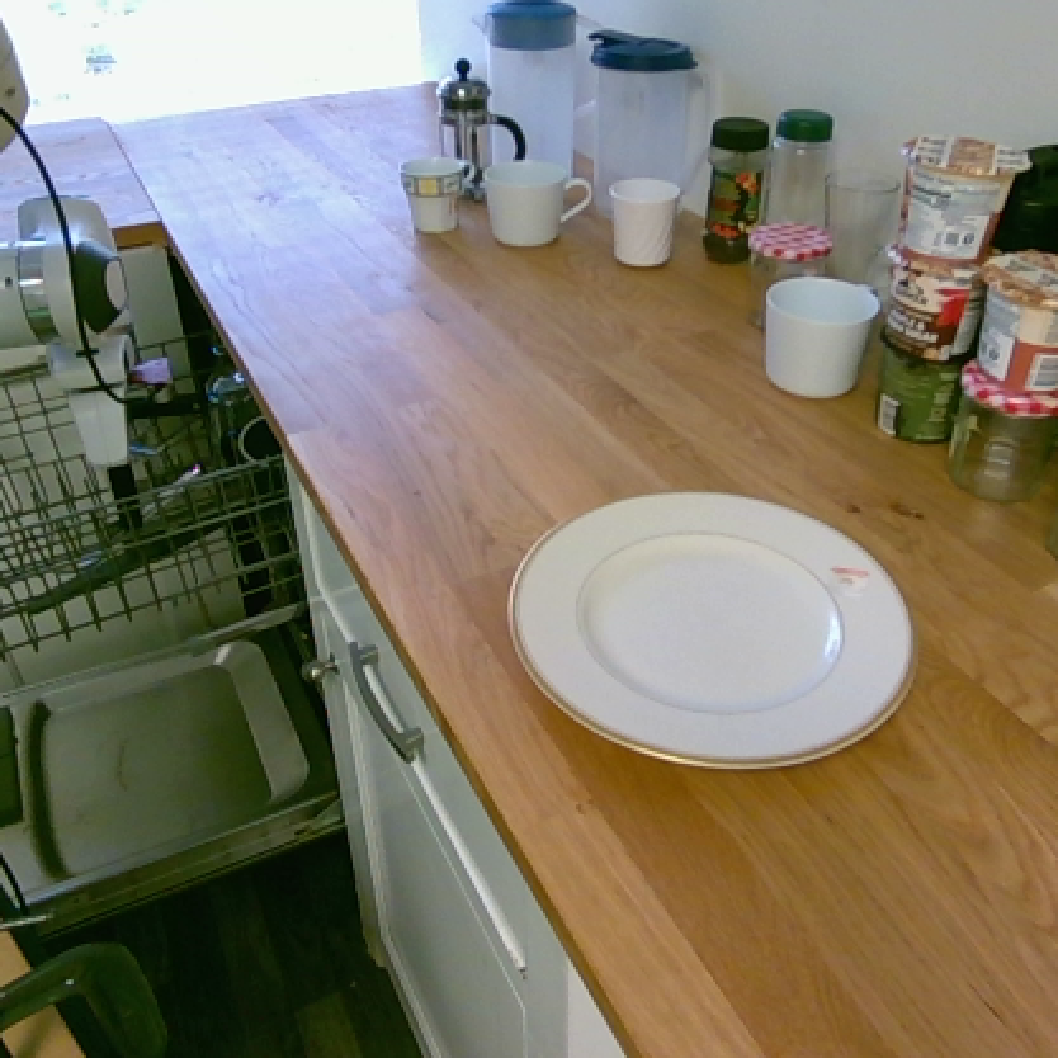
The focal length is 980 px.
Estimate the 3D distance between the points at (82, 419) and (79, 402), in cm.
1.7
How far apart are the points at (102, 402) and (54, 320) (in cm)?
10.0
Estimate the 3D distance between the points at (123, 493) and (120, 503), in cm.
1.3
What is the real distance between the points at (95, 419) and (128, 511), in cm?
15.6
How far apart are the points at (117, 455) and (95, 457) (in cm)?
2.1
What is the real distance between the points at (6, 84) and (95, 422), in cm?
34.6
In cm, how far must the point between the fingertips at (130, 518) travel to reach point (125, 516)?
1.5
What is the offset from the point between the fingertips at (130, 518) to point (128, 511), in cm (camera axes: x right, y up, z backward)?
0.4, 0.9, 1.6
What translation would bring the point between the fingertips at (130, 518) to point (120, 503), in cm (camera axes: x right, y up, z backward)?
-0.1, 1.8, 2.3
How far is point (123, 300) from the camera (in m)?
0.950
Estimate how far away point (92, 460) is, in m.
0.963
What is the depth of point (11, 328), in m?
0.881
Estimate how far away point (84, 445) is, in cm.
95.6
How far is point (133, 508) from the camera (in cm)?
107.6
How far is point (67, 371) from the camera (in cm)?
94.7
